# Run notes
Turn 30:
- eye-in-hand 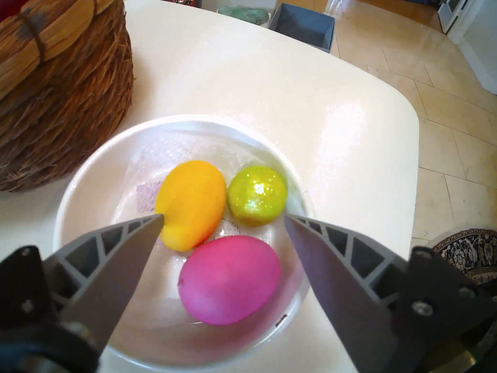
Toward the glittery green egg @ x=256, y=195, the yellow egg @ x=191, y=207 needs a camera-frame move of 4 centimeters to the right, 1 centimeter up and 0 centimeters back.
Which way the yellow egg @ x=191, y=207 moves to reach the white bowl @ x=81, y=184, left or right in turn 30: left.
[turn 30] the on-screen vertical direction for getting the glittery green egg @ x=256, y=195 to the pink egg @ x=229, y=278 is down
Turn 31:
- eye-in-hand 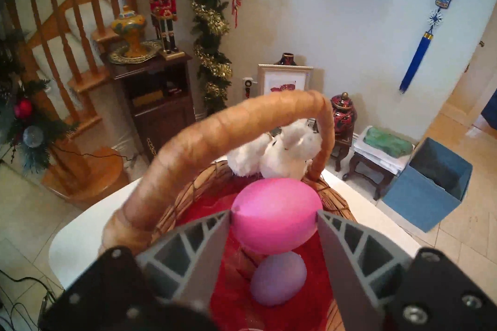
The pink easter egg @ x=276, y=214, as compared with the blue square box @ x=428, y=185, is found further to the left in the image.
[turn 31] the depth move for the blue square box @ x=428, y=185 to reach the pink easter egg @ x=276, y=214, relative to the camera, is closer
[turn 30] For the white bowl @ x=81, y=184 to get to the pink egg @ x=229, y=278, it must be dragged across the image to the right.
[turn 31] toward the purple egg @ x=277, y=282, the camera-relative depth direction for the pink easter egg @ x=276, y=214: farther
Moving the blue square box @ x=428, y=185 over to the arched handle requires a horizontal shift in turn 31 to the left.
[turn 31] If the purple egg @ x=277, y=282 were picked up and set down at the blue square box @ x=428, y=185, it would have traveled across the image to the right.
